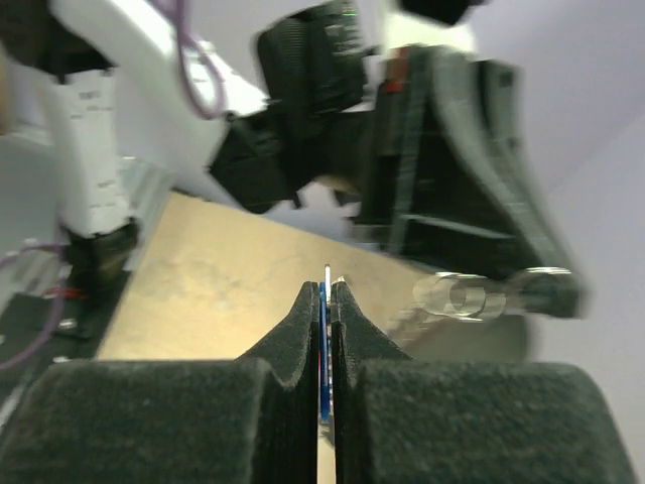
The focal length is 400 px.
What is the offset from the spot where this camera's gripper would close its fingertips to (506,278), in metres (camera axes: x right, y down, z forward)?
(0.072, -0.003, 0.009)

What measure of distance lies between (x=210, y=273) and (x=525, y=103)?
2.099 ft

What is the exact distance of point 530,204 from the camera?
0.528ft

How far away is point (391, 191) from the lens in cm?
19.7

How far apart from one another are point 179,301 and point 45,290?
0.185m

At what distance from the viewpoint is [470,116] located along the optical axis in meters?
0.174

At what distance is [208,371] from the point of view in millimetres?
34

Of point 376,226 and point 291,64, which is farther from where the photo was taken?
point 291,64

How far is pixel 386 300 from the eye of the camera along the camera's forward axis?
836 mm

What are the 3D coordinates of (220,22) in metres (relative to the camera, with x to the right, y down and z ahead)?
(-0.171, -0.351, 0.614)

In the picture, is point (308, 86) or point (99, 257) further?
point (99, 257)

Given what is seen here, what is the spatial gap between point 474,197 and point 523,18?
596 millimetres

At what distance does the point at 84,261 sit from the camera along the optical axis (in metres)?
0.507

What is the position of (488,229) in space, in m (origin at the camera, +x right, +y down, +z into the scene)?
(0.066, -0.007, 0.165)

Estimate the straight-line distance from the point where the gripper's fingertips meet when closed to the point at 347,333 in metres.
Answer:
0.057

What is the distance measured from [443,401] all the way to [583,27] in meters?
0.784

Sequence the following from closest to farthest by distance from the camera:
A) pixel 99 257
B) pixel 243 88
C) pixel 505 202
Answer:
1. pixel 505 202
2. pixel 243 88
3. pixel 99 257

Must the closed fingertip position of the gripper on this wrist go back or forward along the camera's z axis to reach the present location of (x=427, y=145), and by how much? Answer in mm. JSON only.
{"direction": "forward", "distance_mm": 34}

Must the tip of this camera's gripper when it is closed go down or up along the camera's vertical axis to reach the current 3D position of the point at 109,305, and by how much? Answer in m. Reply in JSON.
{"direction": "down", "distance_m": 0.070}

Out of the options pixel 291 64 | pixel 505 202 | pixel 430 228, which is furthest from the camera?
pixel 291 64

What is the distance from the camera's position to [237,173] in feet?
0.952

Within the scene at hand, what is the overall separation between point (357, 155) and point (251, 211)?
115mm

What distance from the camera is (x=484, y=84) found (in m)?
0.183

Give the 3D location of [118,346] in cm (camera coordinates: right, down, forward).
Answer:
(-30.2, 14.2, 56.2)

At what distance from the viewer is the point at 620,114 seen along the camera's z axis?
0.713 m

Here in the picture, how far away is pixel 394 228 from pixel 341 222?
0.709 metres

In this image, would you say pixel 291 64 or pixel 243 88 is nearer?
pixel 291 64
